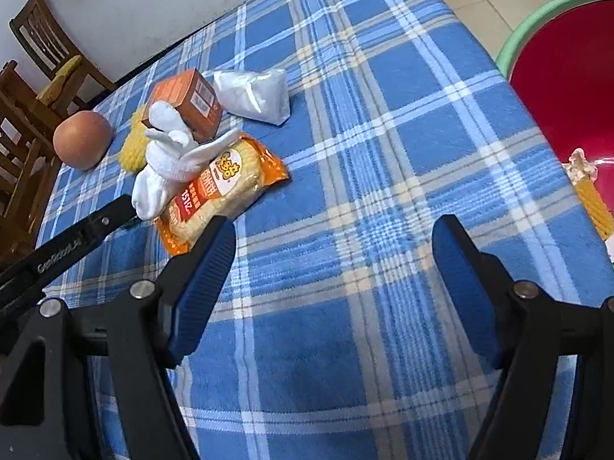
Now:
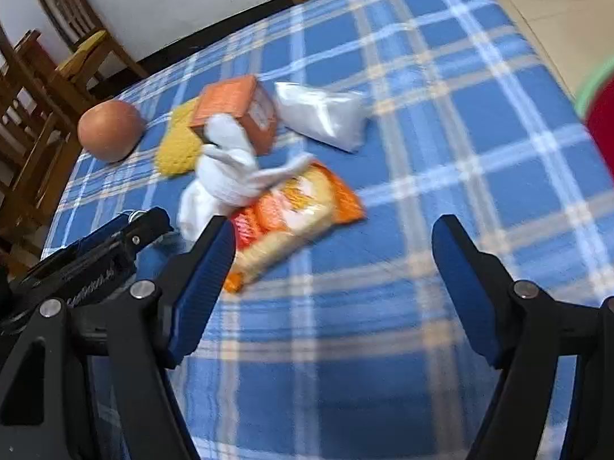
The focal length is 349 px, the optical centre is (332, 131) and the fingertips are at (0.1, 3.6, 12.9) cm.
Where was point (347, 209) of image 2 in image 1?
[272, 172]
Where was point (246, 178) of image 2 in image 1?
[185, 155]
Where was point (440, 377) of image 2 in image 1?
[363, 322]
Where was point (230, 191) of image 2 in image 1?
[172, 168]
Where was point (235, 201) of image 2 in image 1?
[178, 177]
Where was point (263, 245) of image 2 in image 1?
[202, 213]
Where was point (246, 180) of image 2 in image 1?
[185, 157]
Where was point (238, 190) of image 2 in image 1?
[179, 166]
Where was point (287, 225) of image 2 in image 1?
[220, 193]
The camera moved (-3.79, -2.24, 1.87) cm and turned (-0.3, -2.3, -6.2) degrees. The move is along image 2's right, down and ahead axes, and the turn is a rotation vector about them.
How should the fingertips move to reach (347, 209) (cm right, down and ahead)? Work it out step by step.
Match in image 1: (272, 172)
Lens distortion: small
Without the rotation = (272, 172) rotated by (0.3, 2.3, 6.2) degrees = (282, 164)
Disparity in x = 282 - 347 = -65 px
Pixels from centre = 282 - 332 = -50 px
Depth = (focal length * move right - pixels from centre * move ahead) / disparity = (349 * (-3.79) - (-50) * 1.87) / (-65) = (-1322.71 - (-93.5)) / (-65) = -1229.21 / (-65) = 18.9 cm
Right of the camera = (x - centre x) * depth / focal length = (347 - 332) * 18.9 / 349 = 0.8 cm
Down from the camera = (y - centre y) * depth / focal length = (209 - 131) * 18.9 / 349 = 4.2 cm
Offset = (right, down, depth) - fingertips = (0.8, 4.2, 18.9) - (0.1, 3.6, 12.9) = (0.7, 0.6, 6.0) cm
Between the fingers? no
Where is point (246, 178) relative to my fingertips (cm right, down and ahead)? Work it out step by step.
Match in image 1: (185, 155)
Lens distortion: too large to triangulate
Estimated depth: about 19.6 cm
Right of the camera: about -5.0 cm
Down from the camera: about 2.7 cm
Offset = (right, down, depth) - fingertips = (-5.0, 2.7, 19.6) - (0.1, 3.6, 12.9) = (-5.1, -0.9, 6.7) cm
Between the fingers? no
